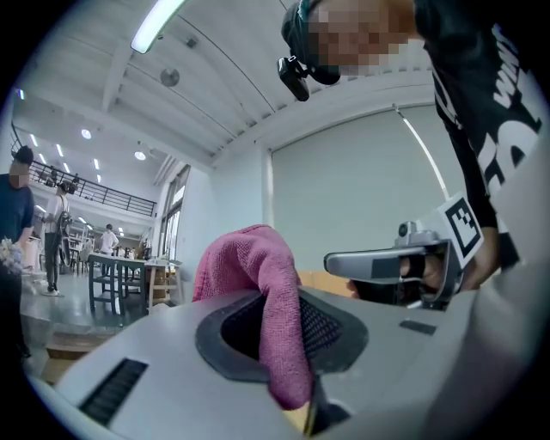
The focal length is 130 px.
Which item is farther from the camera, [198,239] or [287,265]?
[198,239]

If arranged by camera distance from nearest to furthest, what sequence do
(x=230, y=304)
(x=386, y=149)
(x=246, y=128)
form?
(x=230, y=304) → (x=386, y=149) → (x=246, y=128)

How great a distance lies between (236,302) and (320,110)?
1921mm

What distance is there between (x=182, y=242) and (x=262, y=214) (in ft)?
6.143

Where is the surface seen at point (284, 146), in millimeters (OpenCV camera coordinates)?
(115, -960, 1505)

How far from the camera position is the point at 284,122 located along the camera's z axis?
1.433 m

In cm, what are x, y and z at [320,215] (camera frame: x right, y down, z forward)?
(40.4, -6.4, 114.7)

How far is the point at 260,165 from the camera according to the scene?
4.613 ft

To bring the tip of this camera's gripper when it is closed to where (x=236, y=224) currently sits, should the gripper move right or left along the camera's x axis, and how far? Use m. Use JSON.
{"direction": "left", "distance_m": 0.452}

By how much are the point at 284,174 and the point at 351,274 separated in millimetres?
1446

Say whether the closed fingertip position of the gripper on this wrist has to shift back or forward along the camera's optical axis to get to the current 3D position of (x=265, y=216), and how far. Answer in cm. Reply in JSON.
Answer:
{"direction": "forward", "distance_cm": 119.2}

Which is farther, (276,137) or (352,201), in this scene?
(276,137)

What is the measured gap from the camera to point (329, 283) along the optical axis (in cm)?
80.2

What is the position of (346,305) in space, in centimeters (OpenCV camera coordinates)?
(4.0, 4.7, 6.1)

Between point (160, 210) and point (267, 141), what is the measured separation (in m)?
3.915

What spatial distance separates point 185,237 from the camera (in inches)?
82.02

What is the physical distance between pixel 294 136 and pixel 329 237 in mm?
1312

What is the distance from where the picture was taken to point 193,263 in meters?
1.801

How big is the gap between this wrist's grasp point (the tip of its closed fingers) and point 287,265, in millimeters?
27

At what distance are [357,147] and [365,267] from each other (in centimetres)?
145.9

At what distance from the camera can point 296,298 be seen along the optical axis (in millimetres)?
81

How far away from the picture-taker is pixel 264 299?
8.6cm

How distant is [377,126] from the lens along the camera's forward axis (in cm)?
98.2

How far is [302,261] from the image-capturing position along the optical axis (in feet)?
3.748

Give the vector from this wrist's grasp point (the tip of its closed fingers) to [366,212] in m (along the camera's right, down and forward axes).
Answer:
(0.746, -0.133, 0.842)

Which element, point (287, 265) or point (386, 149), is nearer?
point (287, 265)

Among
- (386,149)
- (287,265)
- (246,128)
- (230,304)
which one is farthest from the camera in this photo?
(246,128)
